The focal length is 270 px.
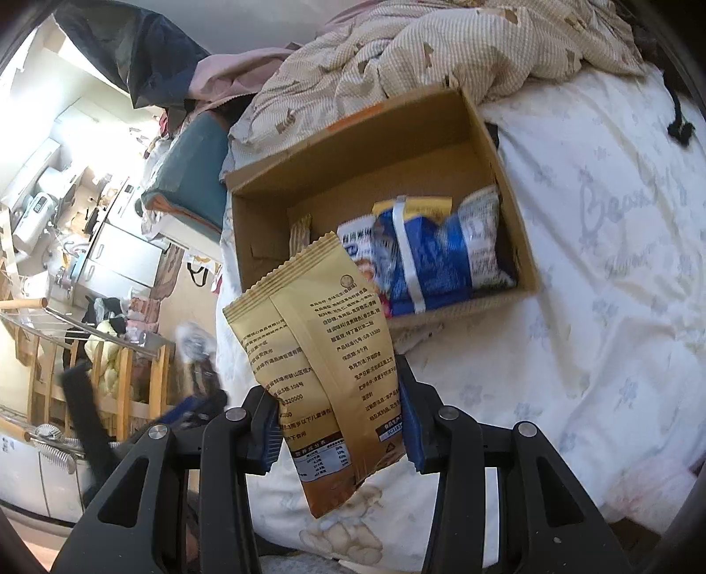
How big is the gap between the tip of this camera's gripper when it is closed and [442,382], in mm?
159

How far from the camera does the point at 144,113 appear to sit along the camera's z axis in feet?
7.13

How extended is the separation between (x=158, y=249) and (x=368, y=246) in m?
2.91

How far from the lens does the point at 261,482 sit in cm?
29.8

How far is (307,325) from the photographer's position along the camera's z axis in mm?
95

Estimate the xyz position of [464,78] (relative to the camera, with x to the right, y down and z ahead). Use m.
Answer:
(0.183, -0.321, 0.278)

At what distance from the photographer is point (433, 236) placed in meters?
0.21

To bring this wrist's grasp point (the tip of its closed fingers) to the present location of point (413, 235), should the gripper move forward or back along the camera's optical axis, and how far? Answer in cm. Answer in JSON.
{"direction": "forward", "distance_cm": 8.4}

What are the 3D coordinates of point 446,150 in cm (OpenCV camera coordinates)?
(12.0, -16.4, 26.5)

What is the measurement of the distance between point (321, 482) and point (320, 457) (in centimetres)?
1.4

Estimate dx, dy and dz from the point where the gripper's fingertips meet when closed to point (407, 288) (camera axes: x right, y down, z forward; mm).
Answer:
(55, -41, 100)

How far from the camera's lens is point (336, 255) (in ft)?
0.36

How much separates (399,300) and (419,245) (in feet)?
0.18

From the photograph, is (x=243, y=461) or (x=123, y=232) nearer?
(x=243, y=461)

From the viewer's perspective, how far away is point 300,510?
253mm

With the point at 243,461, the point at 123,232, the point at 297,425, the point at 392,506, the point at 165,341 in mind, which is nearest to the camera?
the point at 243,461

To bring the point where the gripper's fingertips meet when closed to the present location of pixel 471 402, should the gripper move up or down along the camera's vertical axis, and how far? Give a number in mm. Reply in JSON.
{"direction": "down", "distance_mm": 66}

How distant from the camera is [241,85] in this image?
717 mm

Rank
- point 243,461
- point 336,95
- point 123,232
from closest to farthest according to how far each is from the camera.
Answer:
point 243,461 < point 336,95 < point 123,232

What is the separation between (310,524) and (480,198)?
1.336 feet

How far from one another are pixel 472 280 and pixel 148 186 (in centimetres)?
66.4

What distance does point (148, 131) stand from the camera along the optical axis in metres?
2.24

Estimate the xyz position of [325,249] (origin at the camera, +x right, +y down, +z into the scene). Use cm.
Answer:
(-0.7, -1.8, 11.2)

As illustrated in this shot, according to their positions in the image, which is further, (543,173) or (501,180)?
(543,173)

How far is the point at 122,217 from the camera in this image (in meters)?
1.98

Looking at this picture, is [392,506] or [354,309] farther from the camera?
[392,506]

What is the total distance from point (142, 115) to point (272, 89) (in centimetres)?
327.2
